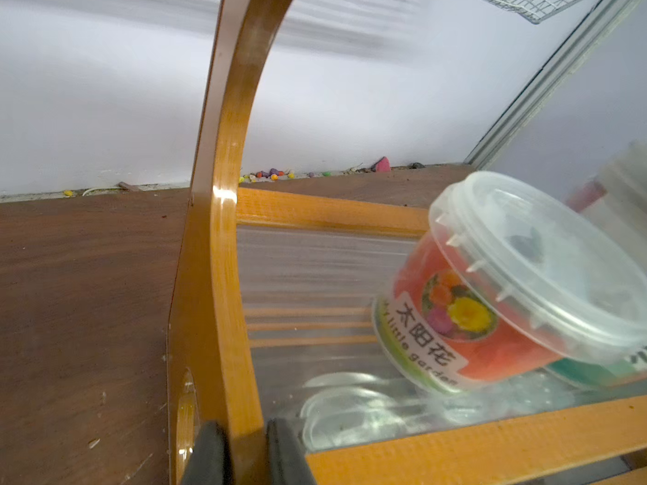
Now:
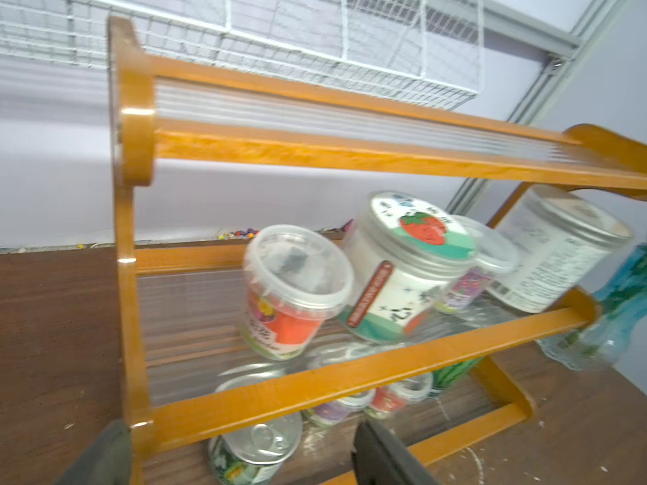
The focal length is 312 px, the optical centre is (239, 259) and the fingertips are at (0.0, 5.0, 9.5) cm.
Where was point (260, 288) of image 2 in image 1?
[479, 282]
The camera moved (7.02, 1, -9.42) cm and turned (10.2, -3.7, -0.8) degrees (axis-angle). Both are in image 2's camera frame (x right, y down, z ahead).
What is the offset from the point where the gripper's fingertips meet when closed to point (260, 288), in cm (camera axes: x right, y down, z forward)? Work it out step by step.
Same point in image 1: (479, 282)
Lens distortion: small
Corrected for the turn = (479, 282) rotated by (-10.2, 3.7, 0.8) degrees = (521, 346)
Shift in x = 521 - 260 = 261 px
Pixels from centre = 521 - 239 = 282 px
Depth = (focal length × move right - pixels from centre × move ahead) / shift = (312 × 7.02 - 282 × (-9.42)) / 261 = (2190.24 - (-2656.44)) / 261 = 4846.68 / 261 = 18.6 cm
Right of the camera = (x - centre x) × depth / focal length = (260 - 239) × 18.6 / 312 = 1.3 cm
Down from the camera = (y - centre y) × depth / focal length = (288 - 259) × 18.6 / 312 = 1.7 cm
From the fingertips = (right, down, depth) - fingertips = (1.3, 1.7, 18.6) - (0.0, 5.0, 9.5) = (1.3, -3.3, 9.1) cm
Between the fingers? no
